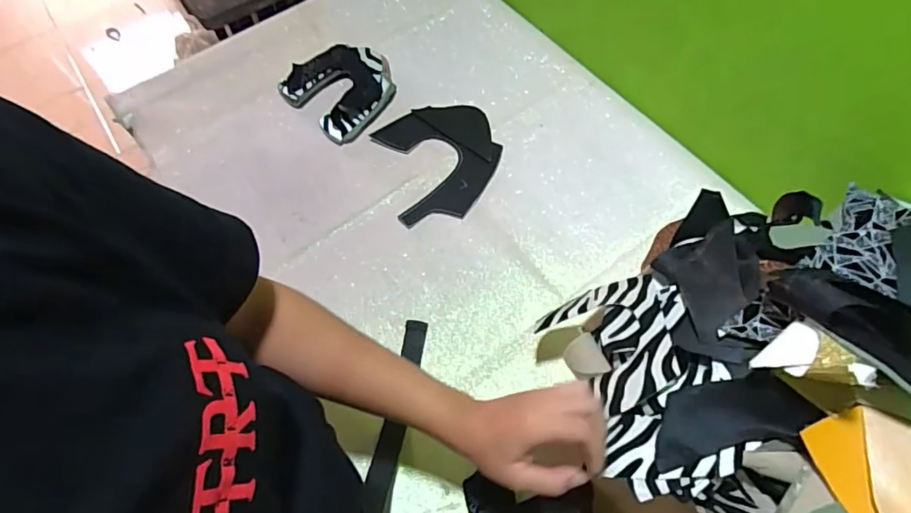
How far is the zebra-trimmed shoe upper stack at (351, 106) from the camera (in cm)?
80.0
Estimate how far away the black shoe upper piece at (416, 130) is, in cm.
72.9
